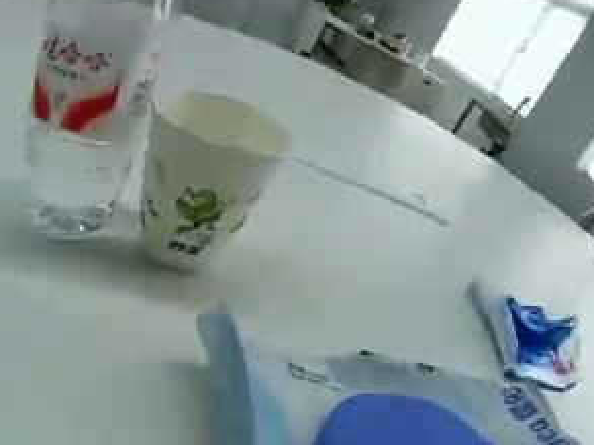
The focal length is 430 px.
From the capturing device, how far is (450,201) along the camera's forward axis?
0.577 metres

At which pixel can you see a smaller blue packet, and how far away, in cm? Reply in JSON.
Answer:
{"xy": [533, 337], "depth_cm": 34.5}

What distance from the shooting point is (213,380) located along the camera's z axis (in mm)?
180

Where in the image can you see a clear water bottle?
(94, 66)

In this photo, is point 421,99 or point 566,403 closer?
point 566,403

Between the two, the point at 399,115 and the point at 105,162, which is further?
the point at 399,115

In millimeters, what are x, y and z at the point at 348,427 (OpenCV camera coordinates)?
(22, 81, 159)

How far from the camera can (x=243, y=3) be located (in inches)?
41.03

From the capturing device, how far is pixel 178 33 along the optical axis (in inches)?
26.19

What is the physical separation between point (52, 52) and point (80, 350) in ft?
0.427

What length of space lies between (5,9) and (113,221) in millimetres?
563

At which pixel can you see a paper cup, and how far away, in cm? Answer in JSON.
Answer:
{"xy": [207, 178], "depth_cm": 19.0}

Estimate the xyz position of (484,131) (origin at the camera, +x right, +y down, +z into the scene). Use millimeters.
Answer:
(1278, -661, 2710)

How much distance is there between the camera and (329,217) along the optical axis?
0.356 meters

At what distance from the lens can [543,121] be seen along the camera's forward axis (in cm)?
270.2

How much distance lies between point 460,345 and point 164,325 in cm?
22.4

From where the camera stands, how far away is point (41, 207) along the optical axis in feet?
0.633

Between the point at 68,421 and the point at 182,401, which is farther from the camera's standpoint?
the point at 182,401

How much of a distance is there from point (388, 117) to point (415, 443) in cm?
73.2

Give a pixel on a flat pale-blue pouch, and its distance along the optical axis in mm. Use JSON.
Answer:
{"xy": [280, 415], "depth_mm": 159}

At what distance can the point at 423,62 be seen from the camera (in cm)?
343.0
